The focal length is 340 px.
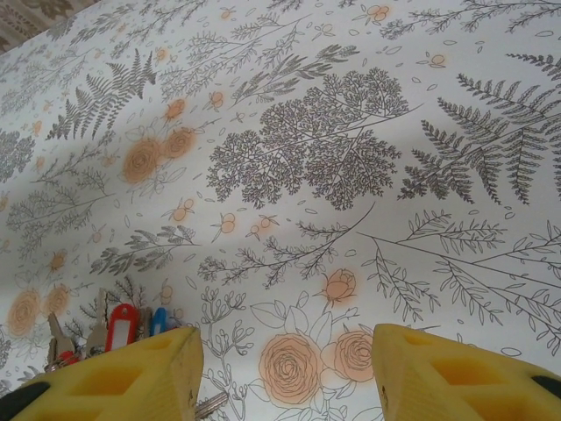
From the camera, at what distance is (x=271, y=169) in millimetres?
251

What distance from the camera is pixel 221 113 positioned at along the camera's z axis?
29.0 cm

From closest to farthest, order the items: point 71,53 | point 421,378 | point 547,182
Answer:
point 421,378, point 547,182, point 71,53

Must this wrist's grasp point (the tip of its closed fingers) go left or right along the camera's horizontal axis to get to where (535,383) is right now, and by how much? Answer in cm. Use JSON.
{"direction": "right", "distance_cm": 4.4}

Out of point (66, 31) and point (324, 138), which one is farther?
point (66, 31)

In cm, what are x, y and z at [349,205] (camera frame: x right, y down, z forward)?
(4.2, -0.3, 21.9)

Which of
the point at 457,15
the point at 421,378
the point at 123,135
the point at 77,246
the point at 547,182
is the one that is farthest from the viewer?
the point at 123,135

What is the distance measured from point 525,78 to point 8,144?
0.530 meters

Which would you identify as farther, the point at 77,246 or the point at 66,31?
the point at 66,31

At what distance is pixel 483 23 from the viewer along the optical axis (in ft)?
0.733

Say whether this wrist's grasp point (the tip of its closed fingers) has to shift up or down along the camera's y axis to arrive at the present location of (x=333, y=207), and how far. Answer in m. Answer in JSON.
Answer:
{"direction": "up", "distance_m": 0.037}

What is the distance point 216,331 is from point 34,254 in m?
0.223

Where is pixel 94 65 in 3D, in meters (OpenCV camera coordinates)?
(-0.222, -0.170, 0.398)

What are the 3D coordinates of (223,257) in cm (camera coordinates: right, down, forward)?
(-4.2, 3.3, 24.2)

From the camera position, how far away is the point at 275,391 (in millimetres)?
199

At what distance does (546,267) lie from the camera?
0.168m

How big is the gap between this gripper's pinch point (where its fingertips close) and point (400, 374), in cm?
3.1

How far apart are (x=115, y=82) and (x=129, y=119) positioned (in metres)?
0.066

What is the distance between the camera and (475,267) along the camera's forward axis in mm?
180

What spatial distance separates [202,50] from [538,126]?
28.1 centimetres

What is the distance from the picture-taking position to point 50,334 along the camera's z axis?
0.284 m

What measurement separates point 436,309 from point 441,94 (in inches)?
5.28

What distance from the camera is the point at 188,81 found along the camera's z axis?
32.1 cm

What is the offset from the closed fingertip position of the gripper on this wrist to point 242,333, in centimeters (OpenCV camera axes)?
(-2.7, 4.3, 12.5)

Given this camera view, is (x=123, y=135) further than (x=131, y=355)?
Yes

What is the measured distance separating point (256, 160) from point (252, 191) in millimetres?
26

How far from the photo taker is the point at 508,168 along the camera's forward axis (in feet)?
0.619
